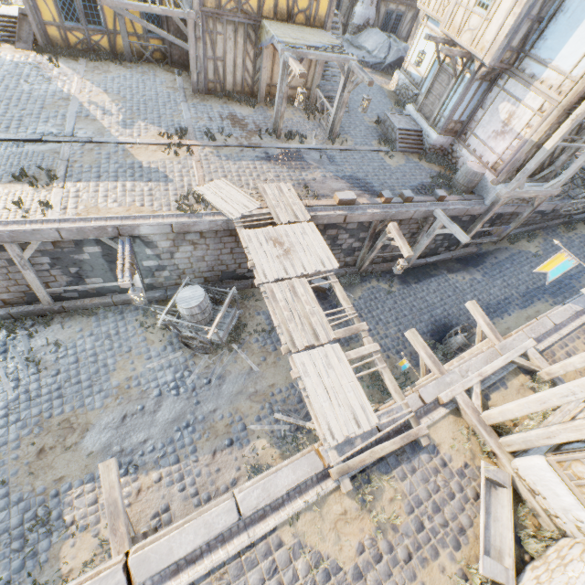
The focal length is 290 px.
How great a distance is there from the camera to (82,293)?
980 centimetres

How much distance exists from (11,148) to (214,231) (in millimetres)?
6879

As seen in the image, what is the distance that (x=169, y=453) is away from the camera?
823 cm

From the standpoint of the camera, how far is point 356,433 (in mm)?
6086

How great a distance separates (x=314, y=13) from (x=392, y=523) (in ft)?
58.6

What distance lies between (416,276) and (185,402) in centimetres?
1153

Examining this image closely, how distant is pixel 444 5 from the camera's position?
47.5 ft

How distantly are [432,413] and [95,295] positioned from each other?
1089 cm

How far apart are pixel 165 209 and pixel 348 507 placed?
9.04 meters

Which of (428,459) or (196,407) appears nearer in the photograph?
(428,459)

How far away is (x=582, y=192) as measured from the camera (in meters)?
14.0

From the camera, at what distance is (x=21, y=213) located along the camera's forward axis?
26.2ft

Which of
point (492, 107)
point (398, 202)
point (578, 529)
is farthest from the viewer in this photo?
point (492, 107)

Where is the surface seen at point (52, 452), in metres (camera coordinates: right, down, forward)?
(-6.36, 4.23, 7.75)

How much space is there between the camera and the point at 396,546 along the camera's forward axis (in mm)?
5355

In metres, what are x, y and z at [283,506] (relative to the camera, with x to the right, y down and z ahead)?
(-0.16, 3.92, 5.35)

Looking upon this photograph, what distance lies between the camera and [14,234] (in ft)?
25.0

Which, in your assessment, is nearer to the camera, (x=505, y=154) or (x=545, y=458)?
(x=545, y=458)

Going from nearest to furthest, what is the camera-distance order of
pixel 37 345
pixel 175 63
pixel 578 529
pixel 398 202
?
1. pixel 578 529
2. pixel 37 345
3. pixel 398 202
4. pixel 175 63

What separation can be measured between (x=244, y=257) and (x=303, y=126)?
769cm

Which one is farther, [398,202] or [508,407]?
[398,202]

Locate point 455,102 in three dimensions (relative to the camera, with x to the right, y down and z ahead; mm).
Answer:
(7273, -8455, 13039)

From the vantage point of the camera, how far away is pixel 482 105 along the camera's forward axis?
12891 millimetres
